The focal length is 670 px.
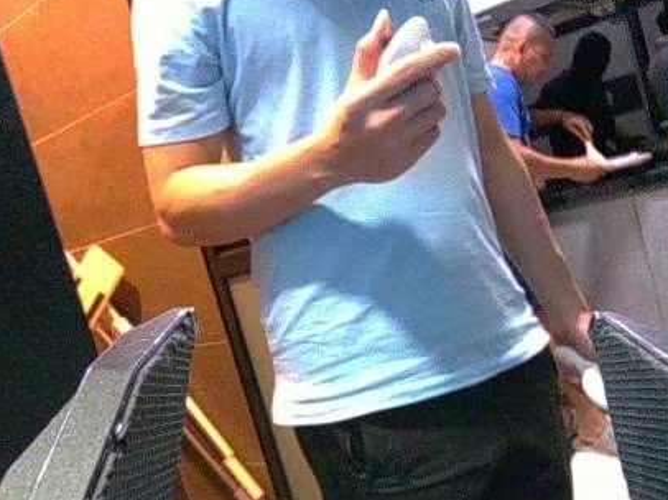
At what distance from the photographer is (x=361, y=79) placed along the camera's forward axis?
604 mm

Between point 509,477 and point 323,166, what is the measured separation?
1.361 feet

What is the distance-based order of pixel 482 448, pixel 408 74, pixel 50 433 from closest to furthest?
pixel 50 433 < pixel 408 74 < pixel 482 448

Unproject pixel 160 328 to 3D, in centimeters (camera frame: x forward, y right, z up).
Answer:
(10.2, -2.7, -1.2)

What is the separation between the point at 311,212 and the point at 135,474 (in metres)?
0.605

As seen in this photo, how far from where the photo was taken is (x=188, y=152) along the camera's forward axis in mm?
681

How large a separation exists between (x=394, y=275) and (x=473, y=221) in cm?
11.8

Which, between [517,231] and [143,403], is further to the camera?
[517,231]

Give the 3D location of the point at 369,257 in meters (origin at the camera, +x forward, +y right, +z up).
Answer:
(0.690, 0.038, -0.008)

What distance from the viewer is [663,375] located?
0.290 feet

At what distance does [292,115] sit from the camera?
69.0 cm

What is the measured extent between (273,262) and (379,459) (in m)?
0.237

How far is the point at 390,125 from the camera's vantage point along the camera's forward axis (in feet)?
1.769

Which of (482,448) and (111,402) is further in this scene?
(482,448)

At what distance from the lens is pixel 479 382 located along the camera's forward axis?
72.1 centimetres

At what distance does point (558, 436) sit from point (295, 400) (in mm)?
312

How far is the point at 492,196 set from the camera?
32.82 inches

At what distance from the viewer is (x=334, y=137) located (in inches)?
22.09

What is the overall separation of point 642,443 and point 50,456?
8.2 centimetres

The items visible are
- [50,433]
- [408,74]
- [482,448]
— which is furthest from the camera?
[482,448]

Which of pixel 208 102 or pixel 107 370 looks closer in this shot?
pixel 107 370

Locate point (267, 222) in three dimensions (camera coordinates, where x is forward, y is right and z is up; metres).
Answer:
(0.645, -0.064, 0.026)

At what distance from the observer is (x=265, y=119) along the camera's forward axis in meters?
0.692
